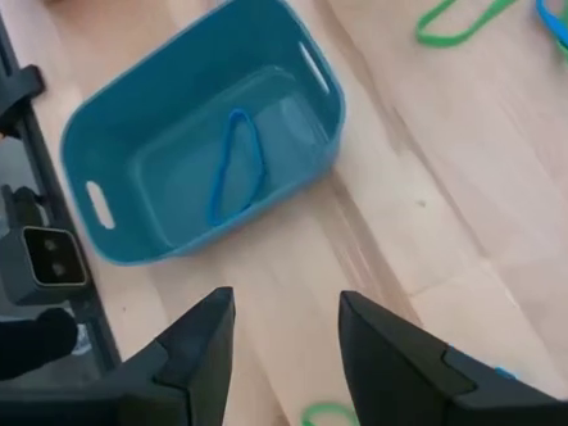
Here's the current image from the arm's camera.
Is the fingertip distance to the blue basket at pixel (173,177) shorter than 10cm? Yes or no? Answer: No
